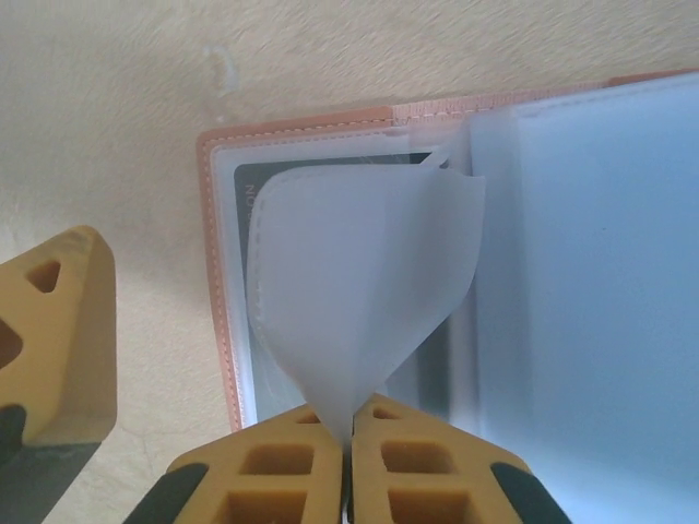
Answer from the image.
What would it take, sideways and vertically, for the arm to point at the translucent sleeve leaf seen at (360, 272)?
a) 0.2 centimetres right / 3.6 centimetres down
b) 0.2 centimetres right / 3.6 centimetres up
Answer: b) 0.2 centimetres right / 3.6 centimetres up
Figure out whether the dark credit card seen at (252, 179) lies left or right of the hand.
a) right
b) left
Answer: b) left
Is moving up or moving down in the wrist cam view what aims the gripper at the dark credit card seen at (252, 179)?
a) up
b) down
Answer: a) up
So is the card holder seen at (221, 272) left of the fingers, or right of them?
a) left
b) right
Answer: a) left
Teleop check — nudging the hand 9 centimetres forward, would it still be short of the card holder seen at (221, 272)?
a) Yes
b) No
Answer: b) No
